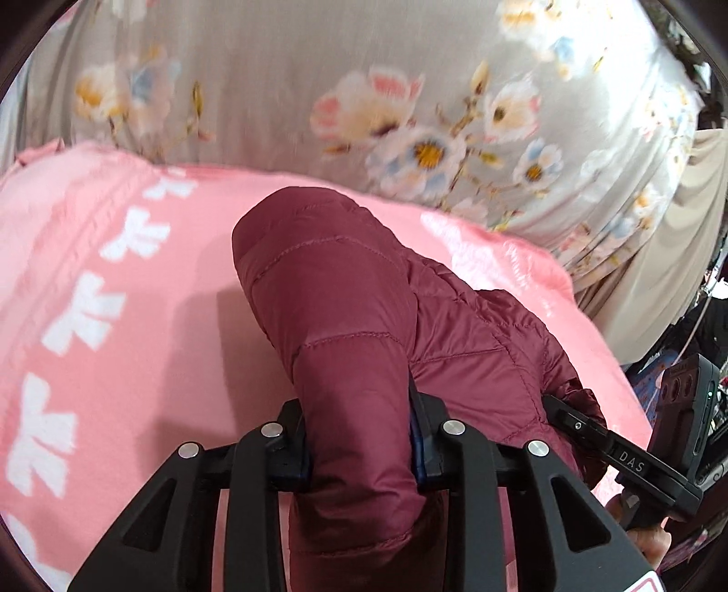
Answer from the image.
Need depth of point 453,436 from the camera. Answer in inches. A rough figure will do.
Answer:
Approximately 3 in.
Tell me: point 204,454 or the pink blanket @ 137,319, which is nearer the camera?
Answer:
It's point 204,454.
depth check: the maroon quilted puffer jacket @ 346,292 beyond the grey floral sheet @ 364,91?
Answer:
Nope.
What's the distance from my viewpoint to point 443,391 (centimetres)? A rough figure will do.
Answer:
13 cm from the camera.
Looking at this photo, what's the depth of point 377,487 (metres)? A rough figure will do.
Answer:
I'd say 0.06 m.
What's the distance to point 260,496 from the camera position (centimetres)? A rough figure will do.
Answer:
The depth is 5 cm.
